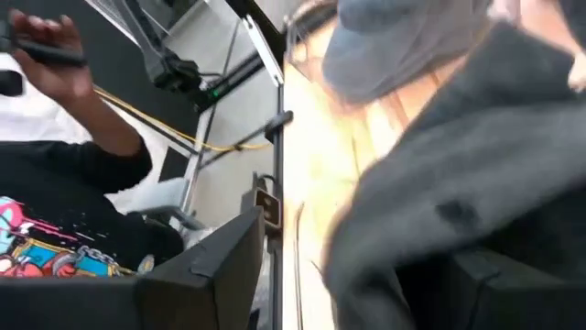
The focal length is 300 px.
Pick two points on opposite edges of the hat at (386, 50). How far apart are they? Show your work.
Actual size ~ 16.5 cm
Edge pixels: (327, 50), (464, 50)
Size in the image = 464 - 327 = 137 px
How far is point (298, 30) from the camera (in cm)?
63.8
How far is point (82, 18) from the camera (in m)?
2.516
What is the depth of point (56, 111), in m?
1.962
